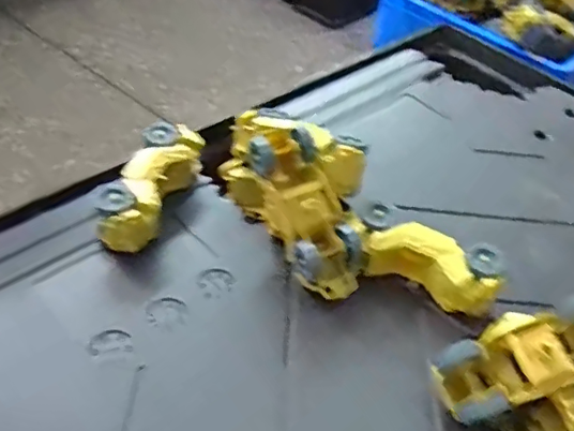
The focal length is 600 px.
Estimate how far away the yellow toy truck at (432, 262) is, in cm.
60.5
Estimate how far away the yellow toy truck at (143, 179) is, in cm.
65.7
